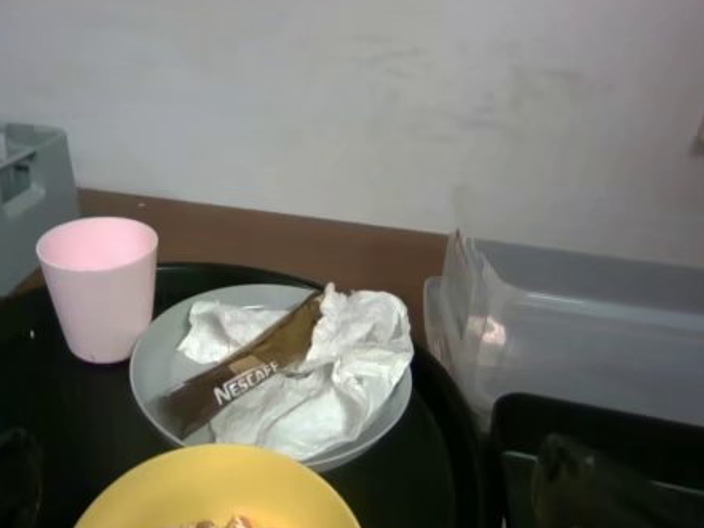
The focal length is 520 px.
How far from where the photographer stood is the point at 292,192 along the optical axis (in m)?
0.621

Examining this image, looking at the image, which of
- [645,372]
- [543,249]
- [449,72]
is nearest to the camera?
[645,372]

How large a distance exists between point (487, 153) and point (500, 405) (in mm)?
354

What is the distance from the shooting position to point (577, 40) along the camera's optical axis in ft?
1.792

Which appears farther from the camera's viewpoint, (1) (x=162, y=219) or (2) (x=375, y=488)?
(1) (x=162, y=219)

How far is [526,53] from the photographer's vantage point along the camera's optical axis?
55.2cm

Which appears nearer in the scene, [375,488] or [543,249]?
[375,488]

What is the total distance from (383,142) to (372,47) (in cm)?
10.2

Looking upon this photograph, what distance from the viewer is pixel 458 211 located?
630 mm

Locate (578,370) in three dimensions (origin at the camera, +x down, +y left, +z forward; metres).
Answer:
(0.065, -0.135, 0.331)

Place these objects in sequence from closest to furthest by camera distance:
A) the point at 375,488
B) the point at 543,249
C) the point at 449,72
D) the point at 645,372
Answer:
the point at 375,488, the point at 645,372, the point at 543,249, the point at 449,72

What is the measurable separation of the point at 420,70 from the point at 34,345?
0.453m

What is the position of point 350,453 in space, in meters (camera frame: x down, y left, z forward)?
(0.109, 0.002, 0.298)

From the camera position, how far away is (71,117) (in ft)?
1.903

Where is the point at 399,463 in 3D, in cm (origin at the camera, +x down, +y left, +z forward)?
(11.9, -2.7, 31.3)

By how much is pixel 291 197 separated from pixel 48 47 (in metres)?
0.325

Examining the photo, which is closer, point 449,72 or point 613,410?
point 613,410

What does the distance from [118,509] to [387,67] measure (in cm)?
48.7

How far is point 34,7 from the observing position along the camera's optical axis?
0.528m

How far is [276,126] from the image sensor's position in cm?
58.6

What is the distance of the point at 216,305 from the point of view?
39.2cm

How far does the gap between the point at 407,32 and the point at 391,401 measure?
38.2 cm

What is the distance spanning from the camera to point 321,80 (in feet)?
1.852
